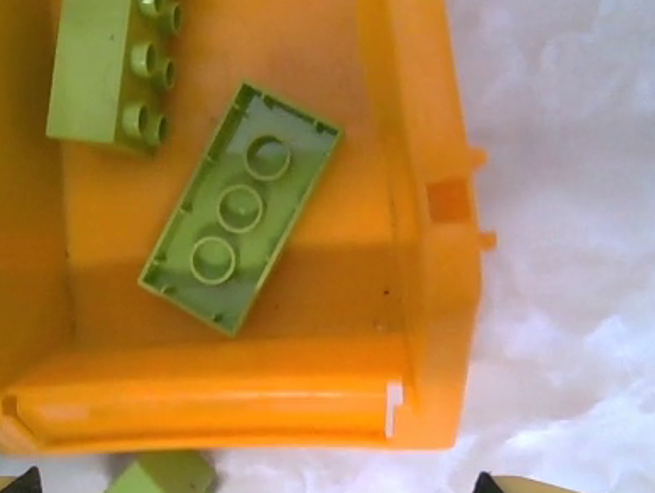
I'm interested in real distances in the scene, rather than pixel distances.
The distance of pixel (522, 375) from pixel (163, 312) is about 10 cm.
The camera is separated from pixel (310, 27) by 19 cm.
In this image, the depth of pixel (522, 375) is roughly 19 cm.
